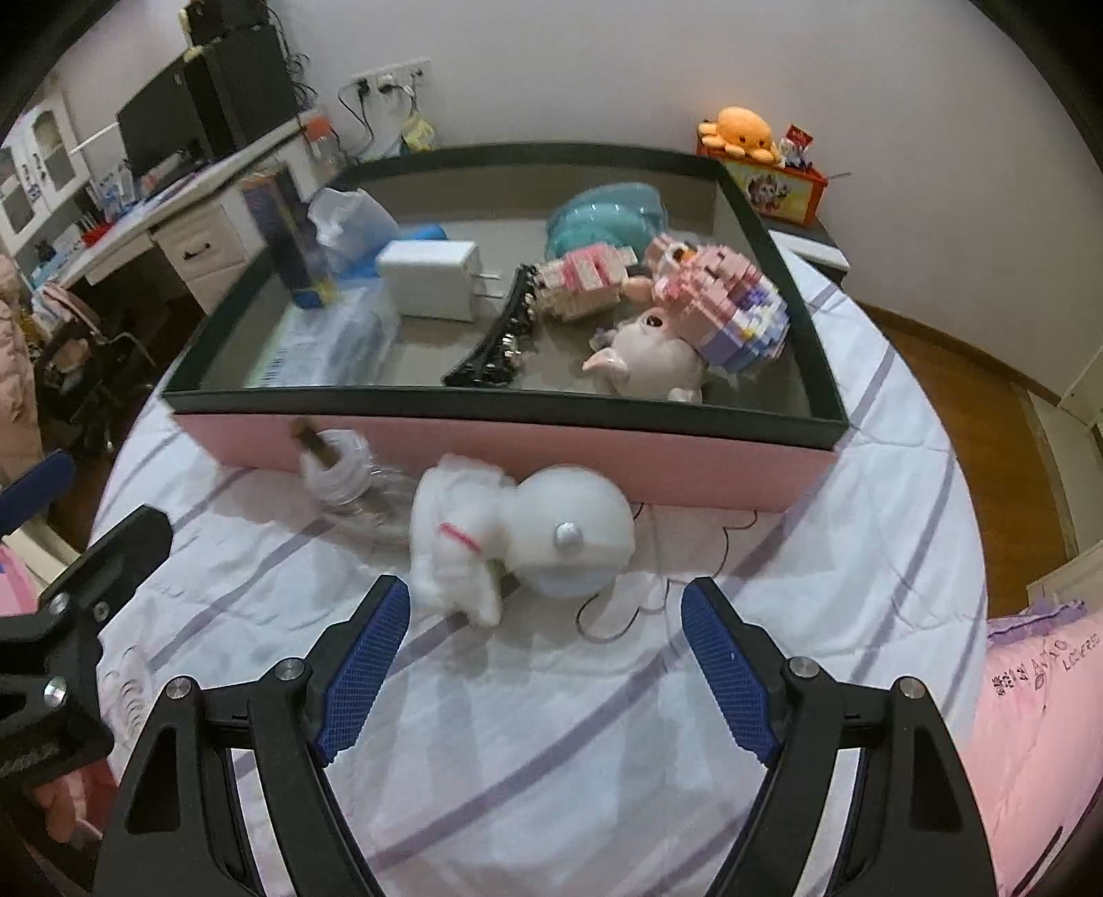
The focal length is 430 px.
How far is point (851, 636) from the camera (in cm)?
12.5
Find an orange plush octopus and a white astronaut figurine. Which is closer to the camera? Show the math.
Orange plush octopus: pixel (741, 132), depth ≈ 66.6 cm
White astronaut figurine: pixel (564, 530), depth ≈ 11.1 cm
Comparison: 11.1 < 66.6
Closer: white astronaut figurine
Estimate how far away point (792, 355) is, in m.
0.141
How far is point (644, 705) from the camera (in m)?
0.124
